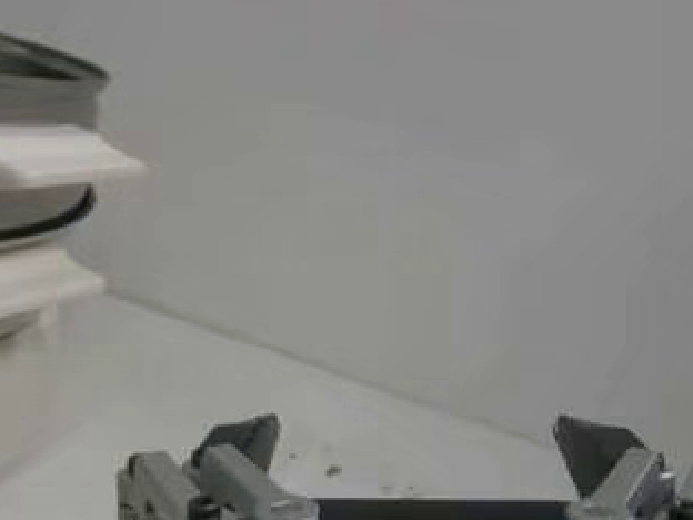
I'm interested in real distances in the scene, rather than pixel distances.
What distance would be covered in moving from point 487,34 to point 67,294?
1.218 feet

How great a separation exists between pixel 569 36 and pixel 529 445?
0.330m

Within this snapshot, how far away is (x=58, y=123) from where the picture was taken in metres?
0.353

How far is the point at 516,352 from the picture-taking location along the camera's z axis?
0.601m

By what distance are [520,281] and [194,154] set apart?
305 mm

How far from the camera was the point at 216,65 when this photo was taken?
24.97 inches

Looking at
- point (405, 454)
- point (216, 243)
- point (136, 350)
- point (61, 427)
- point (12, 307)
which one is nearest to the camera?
point (12, 307)

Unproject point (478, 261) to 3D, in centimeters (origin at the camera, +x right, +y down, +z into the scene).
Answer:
(11.0, 0.1, 59.6)

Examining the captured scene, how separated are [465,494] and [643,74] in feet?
1.097

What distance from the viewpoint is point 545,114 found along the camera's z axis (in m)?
0.559

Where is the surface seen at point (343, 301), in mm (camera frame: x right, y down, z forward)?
(-2, 36, 638)

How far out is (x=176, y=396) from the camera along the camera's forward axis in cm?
54.7

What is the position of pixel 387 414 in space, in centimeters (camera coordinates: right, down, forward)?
(3.5, 12.7, 59.7)

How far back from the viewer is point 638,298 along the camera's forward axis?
0.562 m

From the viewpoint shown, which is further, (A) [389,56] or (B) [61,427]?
(A) [389,56]

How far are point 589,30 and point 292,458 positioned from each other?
381mm

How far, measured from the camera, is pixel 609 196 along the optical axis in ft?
1.821

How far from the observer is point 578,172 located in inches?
22.01

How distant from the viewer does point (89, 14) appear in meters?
0.660

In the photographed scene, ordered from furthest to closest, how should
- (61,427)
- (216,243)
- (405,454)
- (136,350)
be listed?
(216,243) → (136,350) → (405,454) → (61,427)

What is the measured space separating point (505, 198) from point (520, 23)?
0.136 meters

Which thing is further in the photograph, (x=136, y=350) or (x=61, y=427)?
(x=136, y=350)

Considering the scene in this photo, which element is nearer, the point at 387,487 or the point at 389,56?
the point at 387,487
